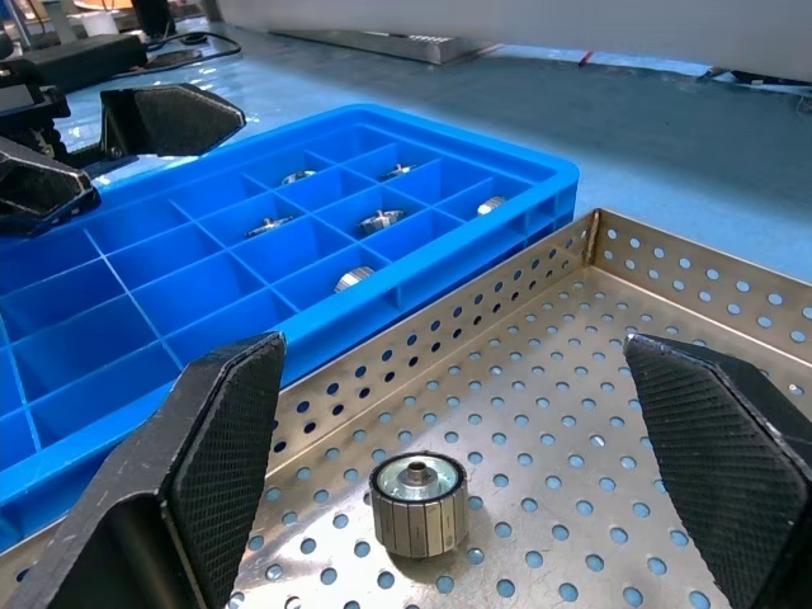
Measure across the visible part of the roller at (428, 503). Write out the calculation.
Physical size: about 3.3 cm
Endpoints: (372, 508), (467, 501)
Size in the image = sqrt((467 - 372)^2 + (508 - 501)^2) = 95 px
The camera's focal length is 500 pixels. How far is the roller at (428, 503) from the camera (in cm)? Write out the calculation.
Distance from the camera = focal length * physical size / size in the image = 500 * 3.3 / 95 = 17.4 cm
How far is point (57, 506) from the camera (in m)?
0.159
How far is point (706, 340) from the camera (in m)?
0.255
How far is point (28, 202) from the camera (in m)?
0.139
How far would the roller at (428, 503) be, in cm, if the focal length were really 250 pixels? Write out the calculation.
Distance from the camera = focal length * physical size / size in the image = 250 * 3.3 / 95 = 8.7 cm
